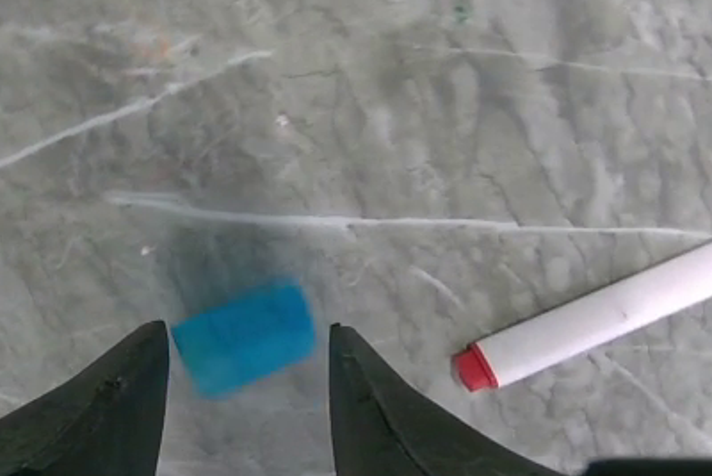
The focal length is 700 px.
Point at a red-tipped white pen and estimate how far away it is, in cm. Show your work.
Location: (543, 341)
Edges: (637, 276), (656, 320)
Apparent size = √((656 − 637)² + (320 − 276)²) = 48 px
True size ≈ 1.2 cm
Depth = focal length × true size ÷ apparent size = 700 × 1.2 ÷ 48 = 17.5 cm
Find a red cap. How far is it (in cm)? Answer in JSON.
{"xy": [472, 364], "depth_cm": 18.2}
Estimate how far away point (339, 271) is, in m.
0.174
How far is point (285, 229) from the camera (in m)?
0.168
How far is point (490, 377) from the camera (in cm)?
17.7
